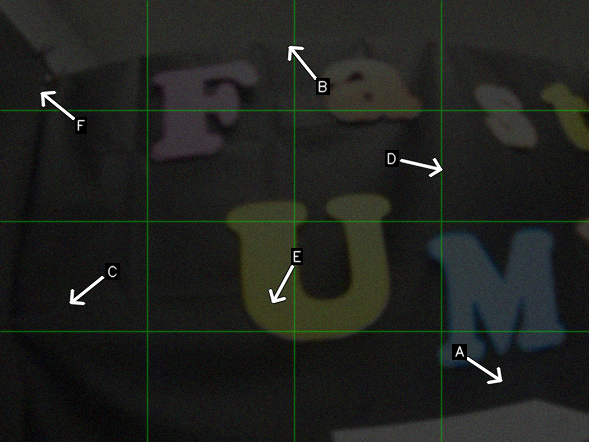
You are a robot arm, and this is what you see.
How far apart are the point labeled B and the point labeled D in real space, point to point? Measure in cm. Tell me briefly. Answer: Approximately 62 cm.
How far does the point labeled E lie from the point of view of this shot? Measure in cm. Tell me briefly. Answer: 79 cm from the camera.
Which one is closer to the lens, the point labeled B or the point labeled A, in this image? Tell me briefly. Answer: The point labeled A is in front.
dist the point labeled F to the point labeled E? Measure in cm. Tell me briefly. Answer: roughly 98 cm
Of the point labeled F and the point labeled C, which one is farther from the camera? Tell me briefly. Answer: The point labeled F is further.
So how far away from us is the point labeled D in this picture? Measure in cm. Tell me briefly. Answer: Approximately 96 cm.
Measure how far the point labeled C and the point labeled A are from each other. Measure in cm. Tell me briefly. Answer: Looks like 99 cm.
